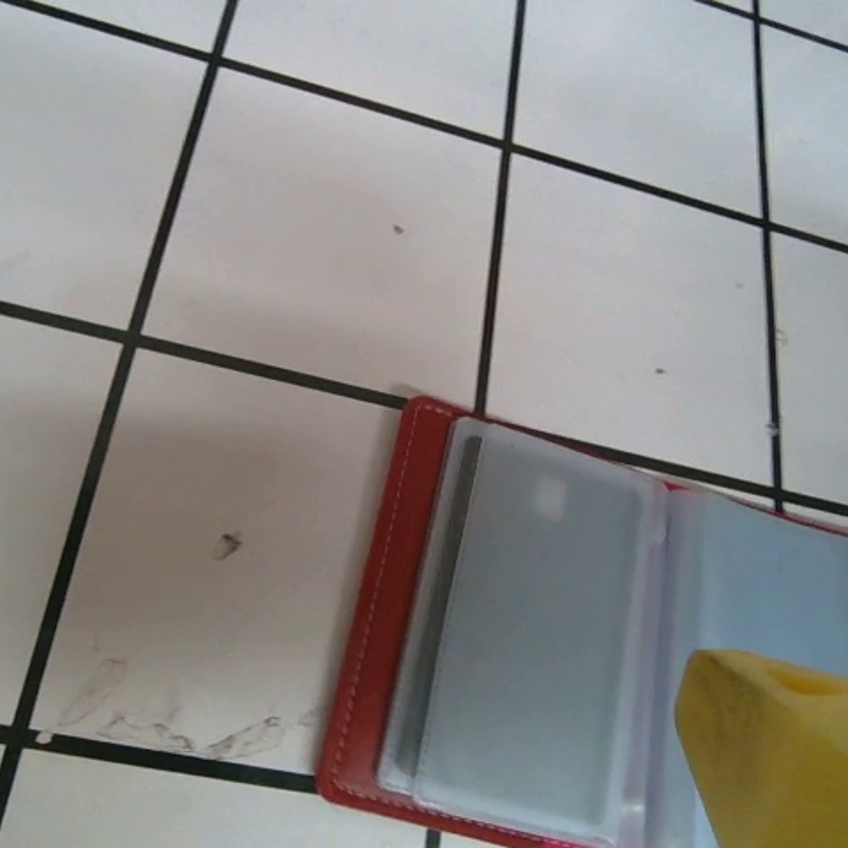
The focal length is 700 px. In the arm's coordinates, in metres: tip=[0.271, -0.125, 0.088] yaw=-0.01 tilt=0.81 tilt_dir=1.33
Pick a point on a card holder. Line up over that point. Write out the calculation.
Card holder: pixel (541, 636)
Going straight down, the gripper lands at: (255, 672)
Error right in the image ≈ 0.071 m
Error up in the image ≈ 0.008 m
Image right, in the arm's axes = (cos(yaw), sin(yaw)) = (cos(-0.01), sin(-0.01)) = (1.000, -0.010)
Image up, in the arm's axes = (-sin(yaw), cos(yaw)) = (0.010, 1.000)
Move = error right * image right + error up * image up = 0.071 * (1.000, -0.010) + 0.008 * (0.010, 1.000) = (0.071, 0.007) m
Goal = tip + move = (0.271, -0.125) + (0.071, 0.007) = (0.342, -0.118) m
Distance to move = sqrt(0.071^2 + 0.007^2) = 0.071 m
Lined up before moving (within 0.02 m)? 0.071 >= 0.02, so no
